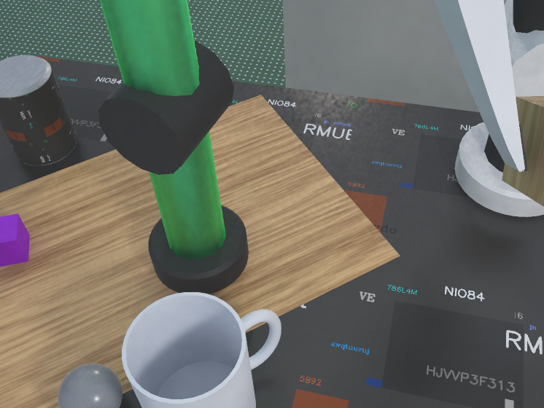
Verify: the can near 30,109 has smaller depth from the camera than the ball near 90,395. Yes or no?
no
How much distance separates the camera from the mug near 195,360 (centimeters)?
55.9
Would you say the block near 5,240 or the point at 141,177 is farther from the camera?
point at 141,177
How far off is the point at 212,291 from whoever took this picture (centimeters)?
60.8
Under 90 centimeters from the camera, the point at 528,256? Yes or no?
yes
